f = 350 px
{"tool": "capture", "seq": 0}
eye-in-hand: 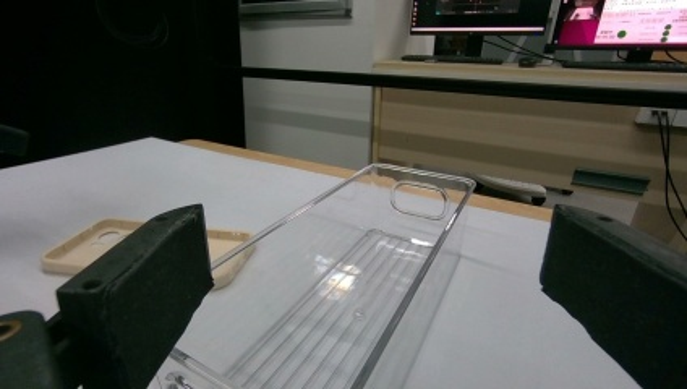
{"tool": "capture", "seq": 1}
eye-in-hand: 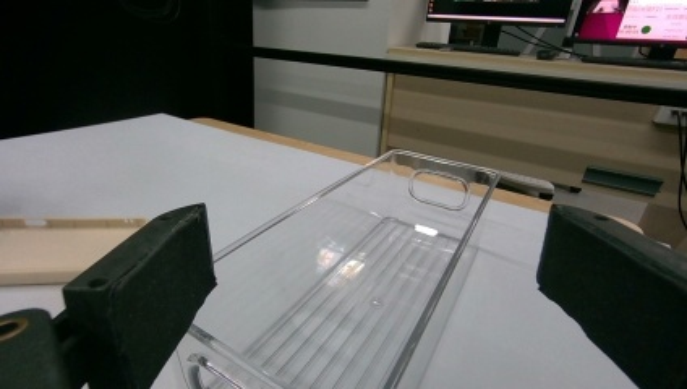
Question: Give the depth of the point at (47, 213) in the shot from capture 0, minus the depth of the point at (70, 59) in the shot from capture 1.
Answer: -83.3 cm

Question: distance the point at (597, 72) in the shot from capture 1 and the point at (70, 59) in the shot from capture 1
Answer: around 176.3 cm

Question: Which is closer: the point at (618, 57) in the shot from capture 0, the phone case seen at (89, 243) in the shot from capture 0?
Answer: the phone case seen at (89, 243) in the shot from capture 0

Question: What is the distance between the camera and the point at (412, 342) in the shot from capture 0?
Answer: around 20.2 cm

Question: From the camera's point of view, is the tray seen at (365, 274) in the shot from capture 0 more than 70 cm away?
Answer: no

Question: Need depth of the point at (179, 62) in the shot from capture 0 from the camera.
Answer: around 154.3 cm

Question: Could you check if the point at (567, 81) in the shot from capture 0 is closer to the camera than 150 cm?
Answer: yes

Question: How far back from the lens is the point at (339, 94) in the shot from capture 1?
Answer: around 162.0 cm

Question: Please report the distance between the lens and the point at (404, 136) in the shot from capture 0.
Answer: around 154.8 cm

